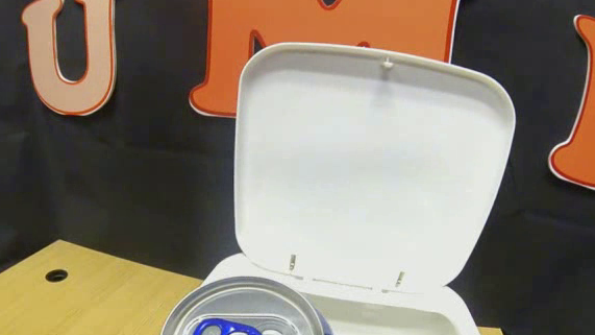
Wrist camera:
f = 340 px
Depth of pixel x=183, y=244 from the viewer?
Maybe 22.6 inches.

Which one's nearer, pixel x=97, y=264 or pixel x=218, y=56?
Pretty sure it's pixel x=218, y=56.

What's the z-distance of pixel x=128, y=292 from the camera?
Depth: 21.9 inches.

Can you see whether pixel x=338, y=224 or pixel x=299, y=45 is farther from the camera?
Pixel x=338, y=224, by depth.

